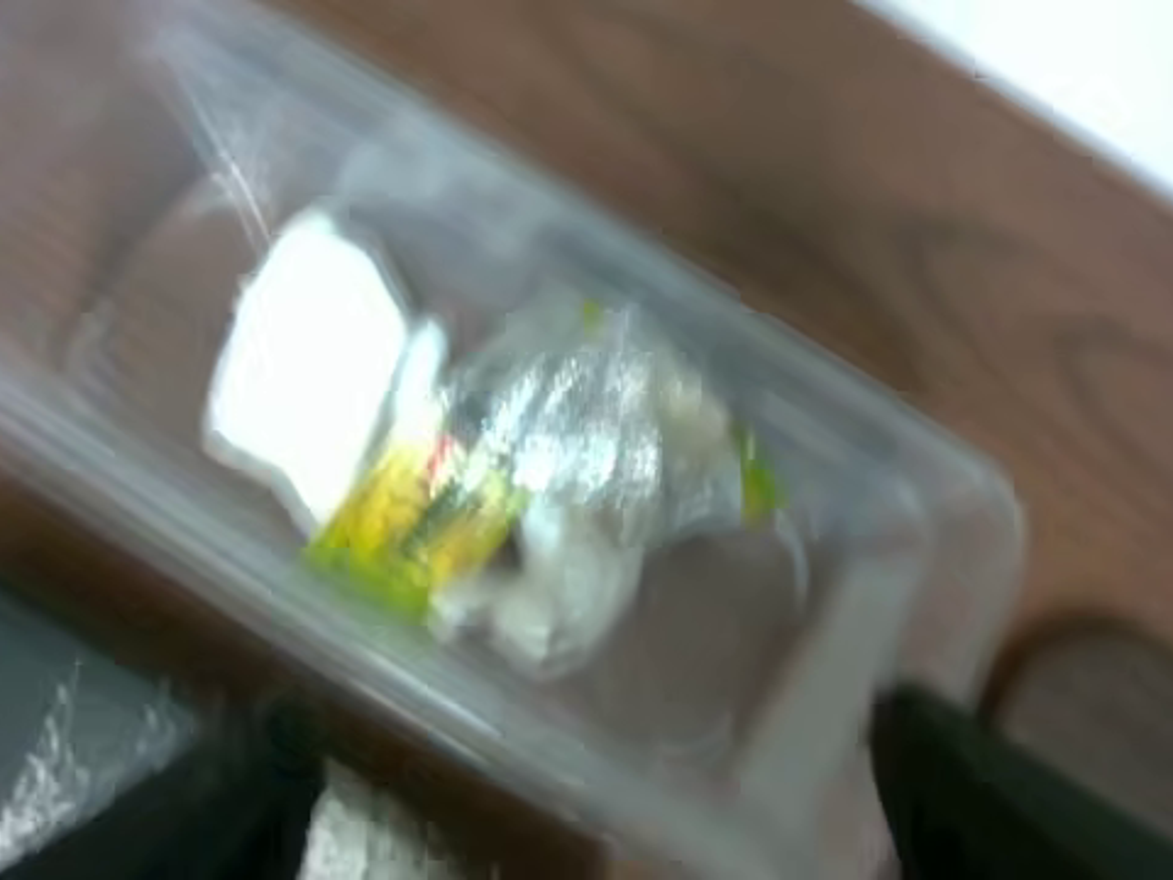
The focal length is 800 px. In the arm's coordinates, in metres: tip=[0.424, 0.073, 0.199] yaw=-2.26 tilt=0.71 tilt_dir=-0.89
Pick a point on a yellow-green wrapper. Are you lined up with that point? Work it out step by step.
Yellow-green wrapper: at (443, 499)
Where the gripper would land if it went straight down: (492, 659)
Offset right in the image: about -0.019 m
Offset up in the image: about 0.053 m
Image right, in the arm's axes = (cos(yaw), sin(yaw)) = (cos(-2.26), sin(-2.26)) = (-0.636, -0.772)
Image up, in the arm's axes = (-sin(yaw), cos(yaw)) = (0.772, -0.636)
Move = offset right * image right + offset up * image up = -0.019 * (-0.636, -0.772) + 0.053 * (0.772, -0.636) = (0.053, -0.019) m
New position = tip + move = (0.424, 0.073) + (0.053, -0.019) = (0.477, 0.054) m
Distance to move = sqrt(0.053^2 + (-0.019)^2) = 0.056 m
Lined up (within 0.02 m)? 0.056 >= 0.02, so no
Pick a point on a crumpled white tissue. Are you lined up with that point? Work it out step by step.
Crumpled white tissue: at (311, 367)
Where the gripper would land if it went straight down: (492, 659)
Offset right in the image: about -0.067 m
Offset up in the image: about 0.098 m
Image right, in the arm's axes = (cos(yaw), sin(yaw)) = (cos(-2.26), sin(-2.26)) = (-0.636, -0.772)
Image up, in the arm's axes = (-sin(yaw), cos(yaw)) = (0.772, -0.636)
Move = offset right * image right + offset up * image up = -0.067 * (-0.636, -0.772) + 0.098 * (0.772, -0.636) = (0.118, -0.011) m
New position = tip + move = (0.424, 0.073) + (0.118, -0.011) = (0.542, 0.062) m
Distance to move = sqrt(0.118^2 + (-0.011)^2) = 0.119 m
Lined up (within 0.02 m)? 0.119 >= 0.02, so no
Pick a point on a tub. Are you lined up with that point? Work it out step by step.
Tub: at (878, 563)
Where the gripper would land if it went straight down: (492, 659)
Offset right in the image: about 0.129 m
Offset up in the image: about 0.034 m
Image right, in the arm's axes = (cos(yaw), sin(yaw)) = (cos(-2.26), sin(-2.26)) = (-0.636, -0.772)
Image up, in the arm's axes = (-sin(yaw), cos(yaw)) = (0.772, -0.636)
Move = offset right * image right + offset up * image up = 0.129 * (-0.636, -0.772) + 0.034 * (0.772, -0.636) = (-0.056, -0.121) m
New position = tip + move = (0.424, 0.073) + (-0.056, -0.121) = (0.368, -0.048) m
Distance to move = sqrt((-0.056)^2 + (-0.121)^2) = 0.133 m
Lined up (within 0.02 m)? 0.133 >= 0.02, so no
